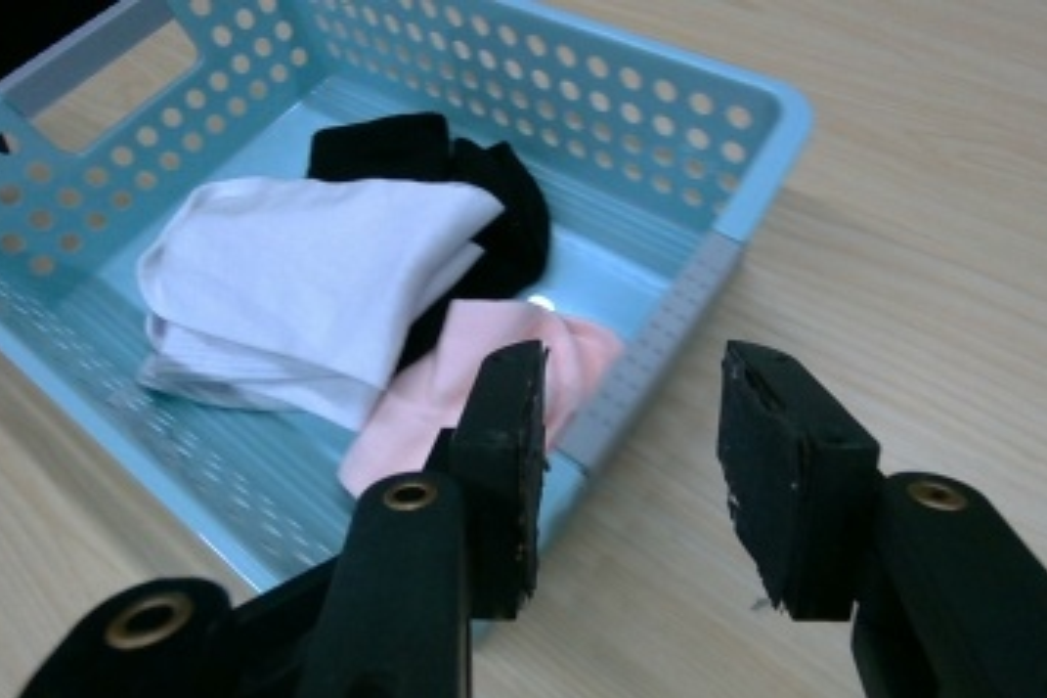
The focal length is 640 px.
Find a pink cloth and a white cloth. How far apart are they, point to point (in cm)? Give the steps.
Pink cloth: pixel (420, 406), depth ≈ 23.7 cm
White cloth: pixel (294, 271), depth ≈ 25.9 cm
Offset across the image ≈ 7.8 cm
Depth offset = 25.9 - 23.7 = 2.2 cm
Distance = √(offset across the image² + depth offset²) = √(7.8² + 2.2²) = 8.1 cm
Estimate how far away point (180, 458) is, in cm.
19.9
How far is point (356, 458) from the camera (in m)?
0.232
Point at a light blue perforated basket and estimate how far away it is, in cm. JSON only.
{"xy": [658, 136], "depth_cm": 25.2}
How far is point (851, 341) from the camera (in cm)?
25.2
